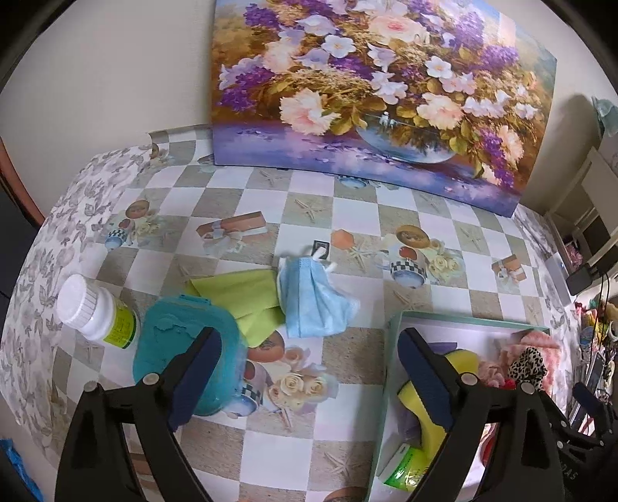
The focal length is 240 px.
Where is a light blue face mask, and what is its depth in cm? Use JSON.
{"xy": [316, 309], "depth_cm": 21.7}
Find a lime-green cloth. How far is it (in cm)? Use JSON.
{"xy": [247, 295], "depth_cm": 23.8}
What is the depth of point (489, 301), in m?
0.26
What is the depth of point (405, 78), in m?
0.23
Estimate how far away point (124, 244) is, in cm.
27.6
